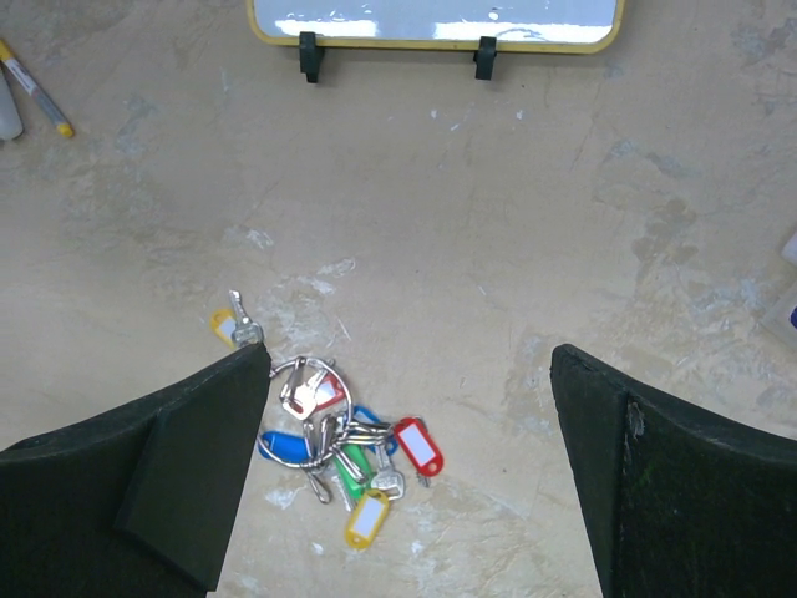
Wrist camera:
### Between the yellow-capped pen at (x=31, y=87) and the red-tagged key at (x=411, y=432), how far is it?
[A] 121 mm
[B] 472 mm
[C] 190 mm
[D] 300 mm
B

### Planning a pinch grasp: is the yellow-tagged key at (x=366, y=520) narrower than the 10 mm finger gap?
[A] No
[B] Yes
A

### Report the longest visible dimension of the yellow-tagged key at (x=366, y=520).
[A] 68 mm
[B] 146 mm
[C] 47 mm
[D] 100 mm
C

